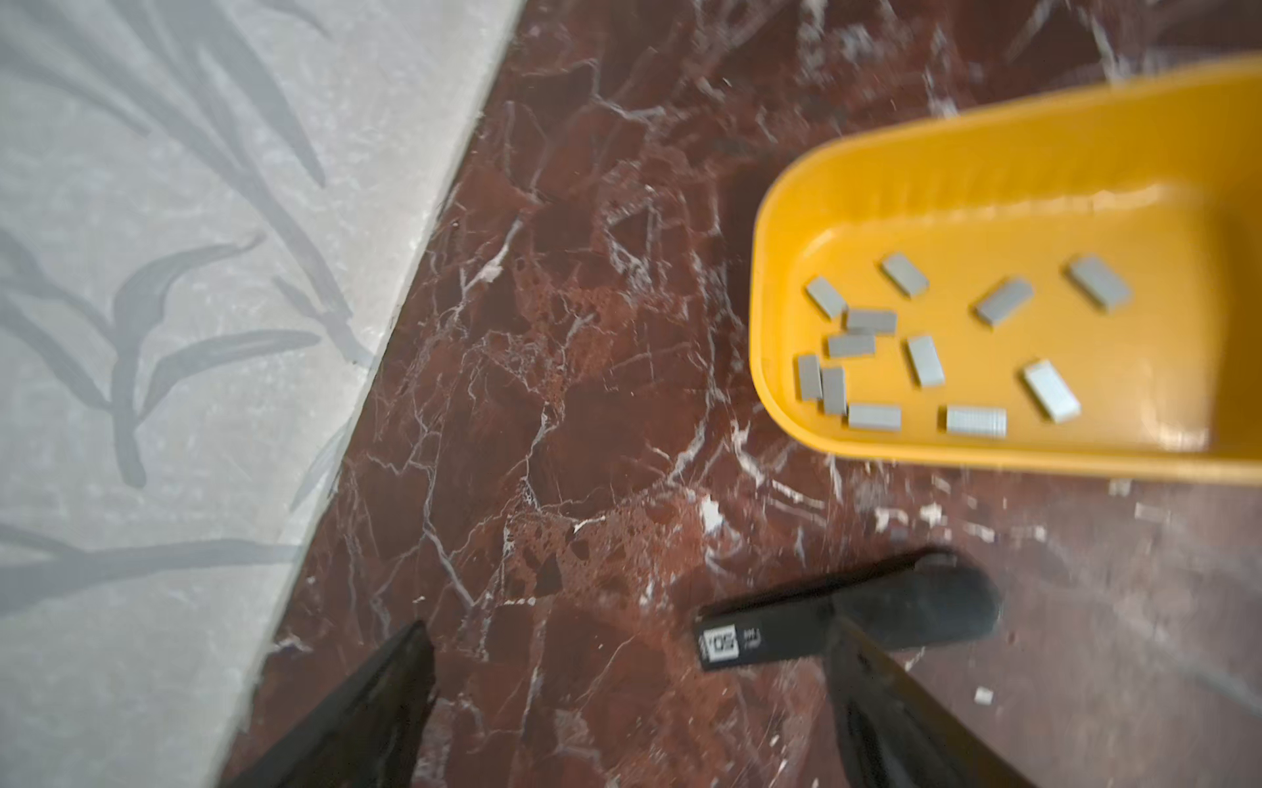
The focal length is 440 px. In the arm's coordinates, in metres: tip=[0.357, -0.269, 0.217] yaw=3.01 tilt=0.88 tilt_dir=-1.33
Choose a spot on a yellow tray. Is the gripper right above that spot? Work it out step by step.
Yellow tray: at (1119, 173)
Spot straight below the gripper: (760, 586)
Offset right in the picture: about 0.208 m
Offset up in the picture: about 0.192 m
Picture right, in the arm's axes = (cos(yaw), sin(yaw)) = (cos(3.01), sin(3.01)) = (-0.991, 0.131)
Picture up, in the arm's axes = (-sin(yaw), cos(yaw)) = (-0.131, -0.991)
Move = offset right * picture right + offset up * picture up = 0.208 * (-0.991, 0.131) + 0.192 * (-0.131, -0.991) = (-0.231, -0.163) m
Target = tip + move = (0.357, -0.269) + (-0.231, -0.163) = (0.126, -0.432) m
Distance to move = sqrt((-0.231)^2 + (-0.163)^2) = 0.283 m
Lined up (within 0.02 m)? 0.283 >= 0.02, so no
